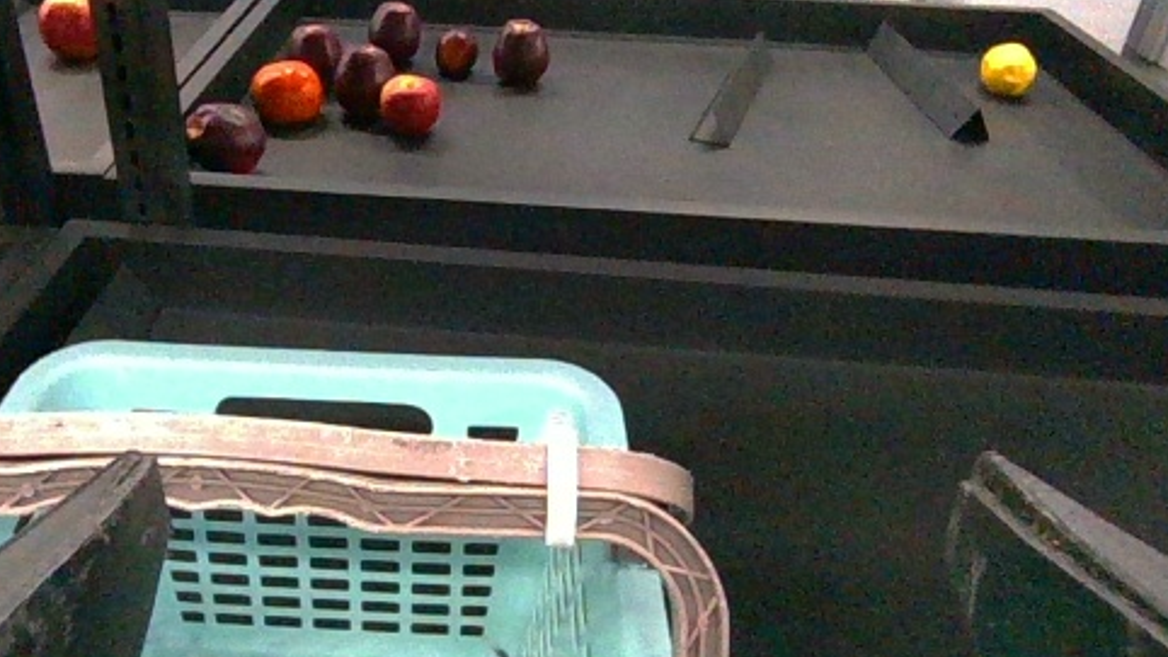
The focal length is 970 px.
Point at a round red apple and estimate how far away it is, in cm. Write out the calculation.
Location: (408, 98)
Edge pixels: (410, 76), (410, 136)
Span in pixels = 136 - 76 = 60 px
True span ~ 7.2 cm
Distance = focal length * true span / span in pixels = 970 * 7.2 / 60 = 116.4 cm
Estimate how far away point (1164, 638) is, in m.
0.072
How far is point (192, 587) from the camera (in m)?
0.517
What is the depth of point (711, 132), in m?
1.189
